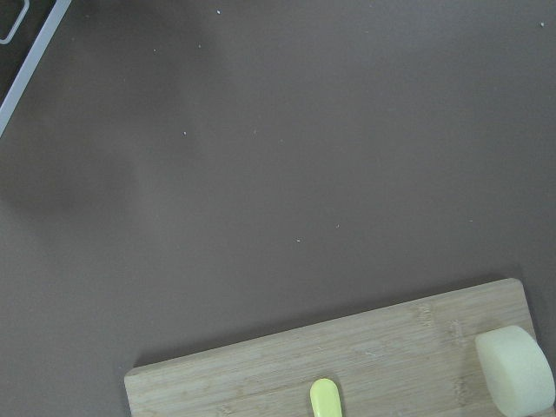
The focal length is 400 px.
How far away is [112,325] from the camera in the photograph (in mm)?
333

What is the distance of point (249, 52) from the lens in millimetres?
350

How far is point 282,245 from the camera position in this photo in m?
0.340

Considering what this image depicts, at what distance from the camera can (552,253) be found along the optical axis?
344mm

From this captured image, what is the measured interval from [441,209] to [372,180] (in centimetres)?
6.4

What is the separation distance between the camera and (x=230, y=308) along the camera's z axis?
0.335 metres

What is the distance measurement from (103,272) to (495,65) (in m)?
0.381

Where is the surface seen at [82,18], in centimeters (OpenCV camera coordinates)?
(-17.0, -16.6, 34.8)

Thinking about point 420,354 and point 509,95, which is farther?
point 509,95

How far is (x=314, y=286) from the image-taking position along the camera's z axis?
0.338 meters

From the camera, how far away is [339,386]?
31.6 centimetres

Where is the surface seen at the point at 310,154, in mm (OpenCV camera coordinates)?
(28, -48, 345)

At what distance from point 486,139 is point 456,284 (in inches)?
5.04

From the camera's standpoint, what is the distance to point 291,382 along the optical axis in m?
0.316

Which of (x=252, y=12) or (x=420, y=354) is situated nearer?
(x=420, y=354)

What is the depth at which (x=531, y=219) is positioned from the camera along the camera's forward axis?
346 millimetres

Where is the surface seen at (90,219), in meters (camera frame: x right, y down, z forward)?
(-0.157, 0.008, 0.338)

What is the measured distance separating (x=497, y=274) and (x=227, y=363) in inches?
9.32

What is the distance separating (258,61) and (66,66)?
0.165 metres

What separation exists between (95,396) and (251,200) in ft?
0.671

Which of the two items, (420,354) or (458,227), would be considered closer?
(420,354)
